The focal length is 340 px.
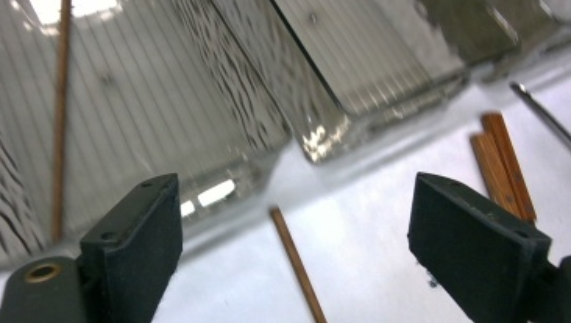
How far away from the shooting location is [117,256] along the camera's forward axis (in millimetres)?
62

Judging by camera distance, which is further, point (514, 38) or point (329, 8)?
point (329, 8)

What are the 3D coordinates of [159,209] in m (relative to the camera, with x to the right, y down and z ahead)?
(-0.031, 0.012, 0.082)

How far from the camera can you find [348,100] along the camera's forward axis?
0.289 meters

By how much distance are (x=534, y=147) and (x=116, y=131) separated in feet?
1.152

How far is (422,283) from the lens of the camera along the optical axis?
0.788 feet

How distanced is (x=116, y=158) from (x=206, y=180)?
0.103 m

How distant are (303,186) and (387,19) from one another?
20.0cm

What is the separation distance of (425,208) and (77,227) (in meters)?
0.208

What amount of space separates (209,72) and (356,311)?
0.207m

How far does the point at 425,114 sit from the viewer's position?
0.285m

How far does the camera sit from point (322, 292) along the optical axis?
0.224 metres

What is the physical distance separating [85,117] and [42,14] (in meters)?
0.105

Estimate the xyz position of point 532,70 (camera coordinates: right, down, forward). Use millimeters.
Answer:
(245, -90, 349)

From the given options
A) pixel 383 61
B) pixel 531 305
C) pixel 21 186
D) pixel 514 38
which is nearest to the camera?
pixel 531 305

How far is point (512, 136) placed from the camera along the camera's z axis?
31.1 centimetres

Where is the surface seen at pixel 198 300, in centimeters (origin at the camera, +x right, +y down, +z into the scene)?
(-5.5, 8.8, 20.7)

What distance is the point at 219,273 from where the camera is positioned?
0.709 feet

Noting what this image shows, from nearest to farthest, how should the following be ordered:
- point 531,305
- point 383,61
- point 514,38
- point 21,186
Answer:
point 531,305 → point 21,186 → point 514,38 → point 383,61

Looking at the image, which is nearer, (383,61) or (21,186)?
(21,186)

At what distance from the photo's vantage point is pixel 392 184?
0.267 metres

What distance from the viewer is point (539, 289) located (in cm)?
6.8

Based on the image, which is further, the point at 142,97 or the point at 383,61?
the point at 383,61
